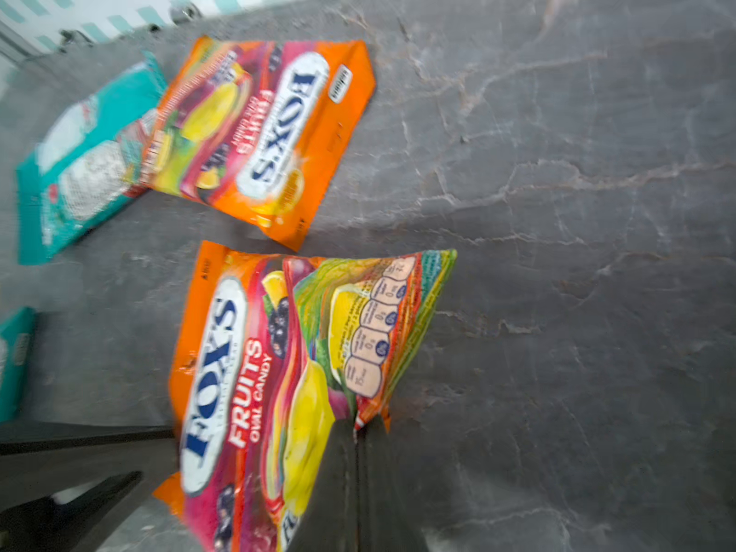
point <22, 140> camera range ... 0.33 m
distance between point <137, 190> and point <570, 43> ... 0.30 m
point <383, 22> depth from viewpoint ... 0.21 m
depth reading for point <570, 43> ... 0.16 m
